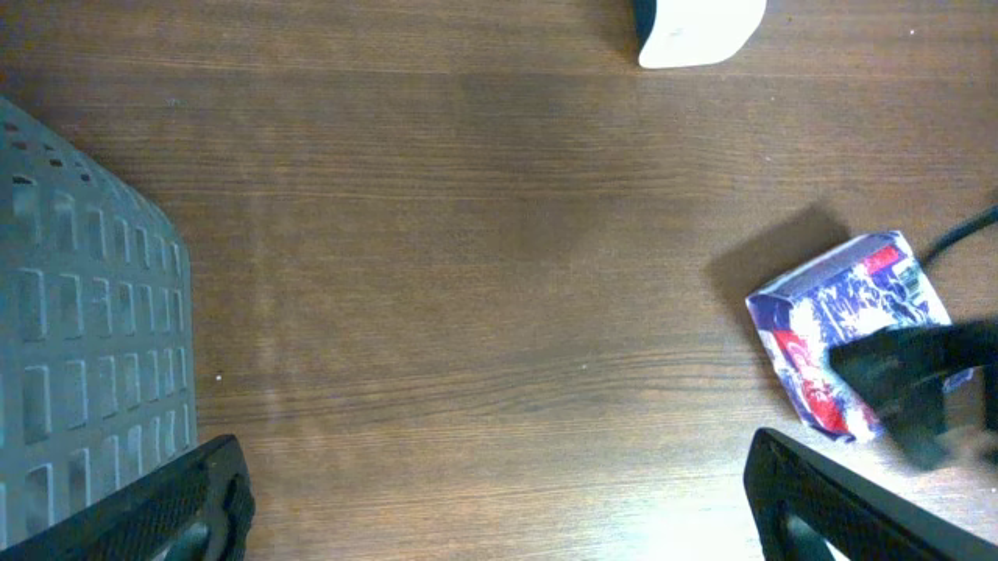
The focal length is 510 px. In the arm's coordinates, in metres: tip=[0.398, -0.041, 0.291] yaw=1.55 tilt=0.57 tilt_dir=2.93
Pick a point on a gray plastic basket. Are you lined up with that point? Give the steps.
Gray plastic basket: pixel (99, 418)
Going straight down, the gripper lands at: (449, 365)
Error right in the image ≈ -0.164 m
Error up in the image ≈ -0.017 m
Image right, in the arm's axes = (cos(yaw), sin(yaw)) = (cos(1.55), sin(1.55)) = (0.021, 1.000)
Image up, in the arm's axes = (-sin(yaw), cos(yaw)) = (-1.000, 0.021)
Move = error right * image right + error up * image up = -0.164 * (0.021, 1.000) + (-0.017) * (-1.000, 0.021) = (0.014, -0.164) m
Target = tip + move = (0.398, -0.041) + (0.014, -0.164) = (0.412, -0.205) m
Length of the move = sqrt(0.014^2 + (-0.164)^2) = 0.165 m
Lined up (within 0.02 m)? 0.165 >= 0.02, so no
